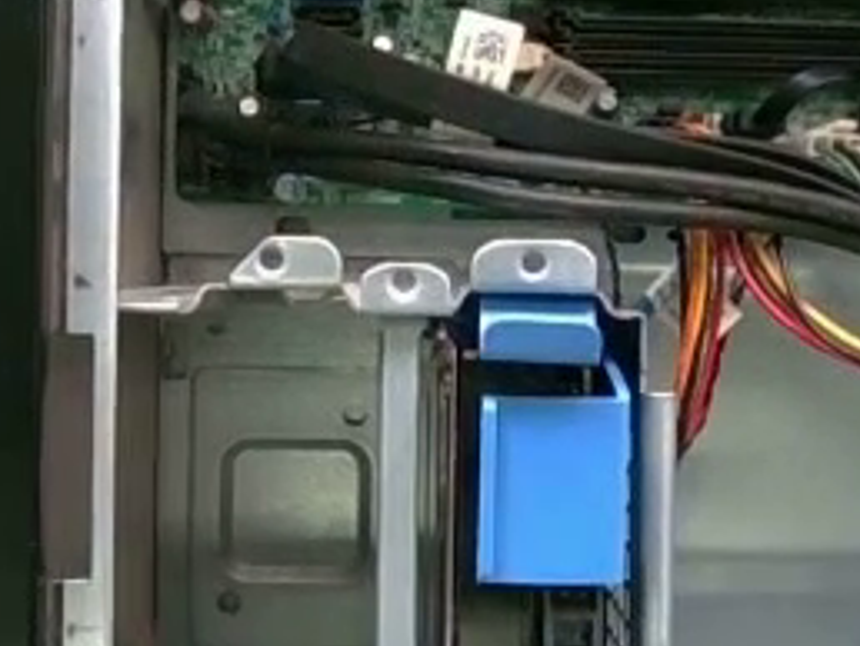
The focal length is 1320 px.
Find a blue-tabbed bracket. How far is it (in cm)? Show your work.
Position in the image: (558, 464)
Edge pixels: (555, 298), (555, 584)
Apparent span = 584 - 298 = 286 px
Real span ≈ 4.0 cm
Depth = focal length * real span / apparent span = 1320 * 4.0 / 286 = 18.5 cm
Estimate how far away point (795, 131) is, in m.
0.311
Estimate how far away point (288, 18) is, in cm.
32.1
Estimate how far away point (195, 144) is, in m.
0.312
